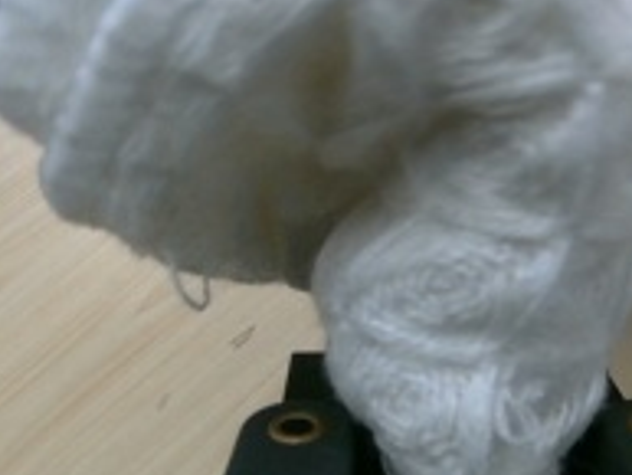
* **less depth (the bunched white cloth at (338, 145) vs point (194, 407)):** bunched white cloth at (338, 145)
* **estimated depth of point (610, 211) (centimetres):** 6.4
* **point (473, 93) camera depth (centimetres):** 6.1
